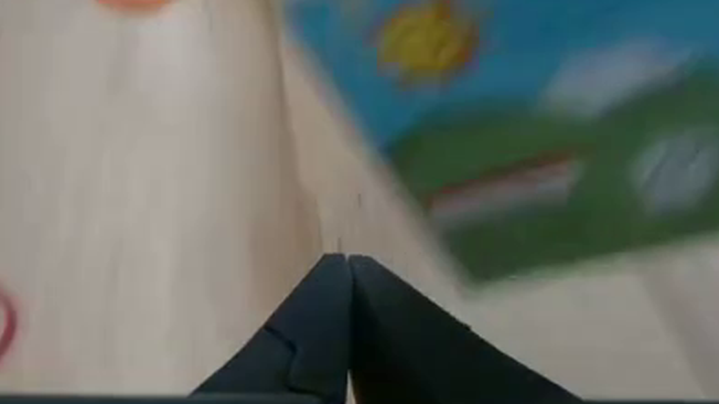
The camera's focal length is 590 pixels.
depth from camera for the point at column 118, row 125
Answer in cm. Use a full sentence.
The distance between the lens and the point at column 118, row 125 is 22.4 centimetres.
Please tell me whether the point at column 665, row 393 or the point at column 280, row 92 is farther from the camera. Use a full sentence.
Looking at the point at column 665, row 393 and the point at column 280, row 92, the one further back is the point at column 280, row 92.
depth from camera for the point at column 229, row 390
Answer in cm. Use a full sentence.
The point at column 229, row 390 appears at a camera distance of 5.9 centimetres.
What is the distance between the camera and the point at column 37, row 284, in cm? Use a full sentence.
Relative to the camera, the point at column 37, row 284 sits at a depth of 17.7 centimetres.
Which sits in front relative to the camera, the point at column 154, row 13 or the point at column 211, row 302? Use a full sentence.
Looking at the point at column 154, row 13 and the point at column 211, row 302, what sits nearer the lens is the point at column 211, row 302.
How far is the point at column 211, row 302 located from the point at column 118, row 125, in cm? Use a full sentence.
The real-world distance between the point at column 211, row 302 and the point at column 118, row 125 is approximately 8.9 centimetres.
Give an estimate of the distance between the point at column 154, row 13 and the point at column 37, row 284. Answer in cm. Use a full sentence.
The distance separating the point at column 154, row 13 and the point at column 37, row 284 is roughly 15.2 centimetres.
